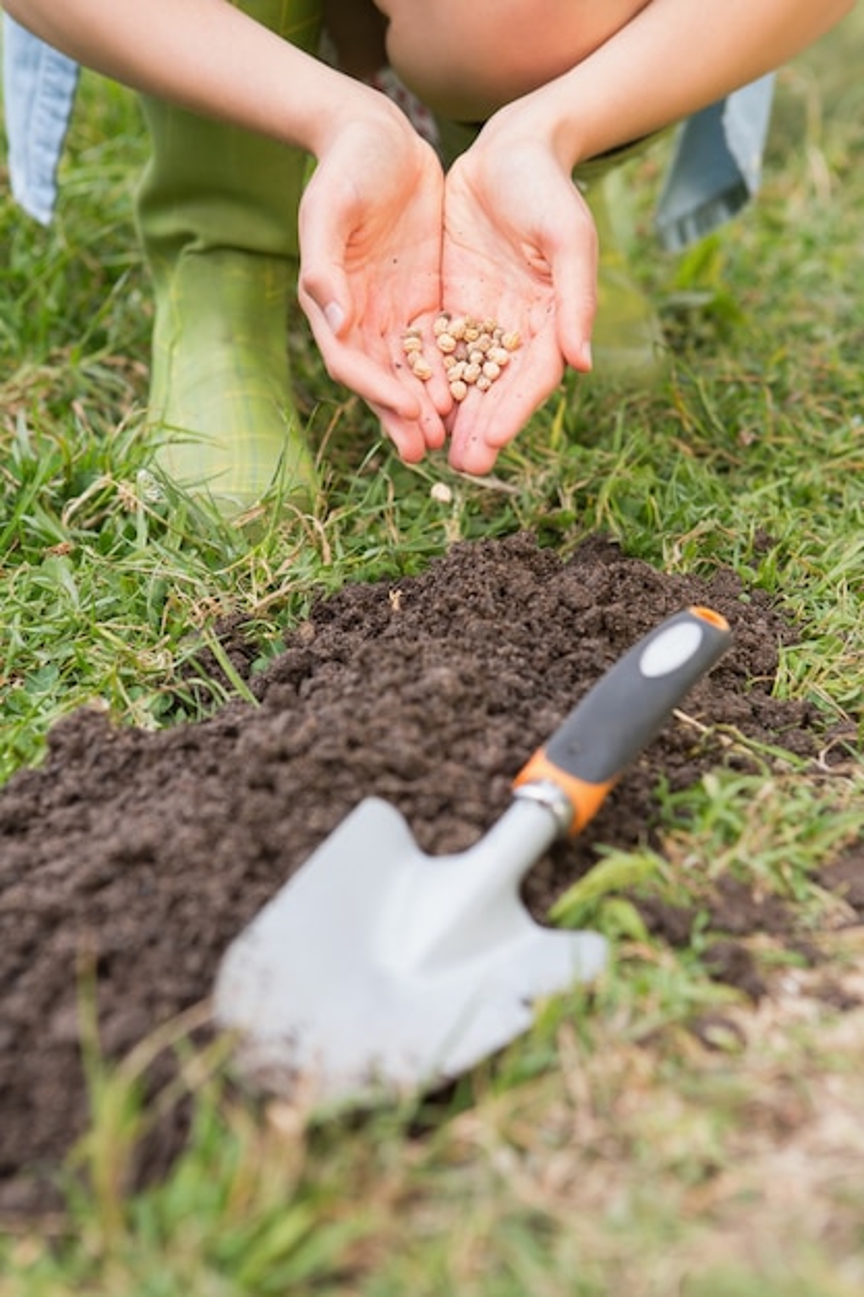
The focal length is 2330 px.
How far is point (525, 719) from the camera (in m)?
0.942
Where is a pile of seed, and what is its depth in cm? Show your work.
Position in the image: (463, 351)
Opposite edges: (405, 353), (516, 349)
Size in pixels = √((516 − 405)² + (353 − 349)²) = 111 px
Actual size ≈ 5.2 cm
Depth = focal length × actual size ÷ size in pixels = 2330 × 5.2 ÷ 111 = 109.2 cm
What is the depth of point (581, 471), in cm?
117.9
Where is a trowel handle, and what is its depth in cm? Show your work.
Position in the image: (624, 711)
Opposite edges: (529, 794), (713, 612)
Size in pixels = √((713 − 529)² + (794 − 612)²) = 259 px
Actual size ≈ 10.0 cm
Depth = focal length × actual size ÷ size in pixels = 2330 × 10.0 ÷ 259 = 90.0 cm
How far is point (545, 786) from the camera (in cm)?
88.3
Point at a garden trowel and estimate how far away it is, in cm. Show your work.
Position in the image: (442, 923)
Opposite edges: (255, 1080), (728, 632)
Size in pixels = √((728 − 255)² + (1080 − 632)²) = 651 px
Actual size ≈ 23.6 cm
Depth = focal length × actual size ÷ size in pixels = 2330 × 23.6 ÷ 651 = 84.5 cm
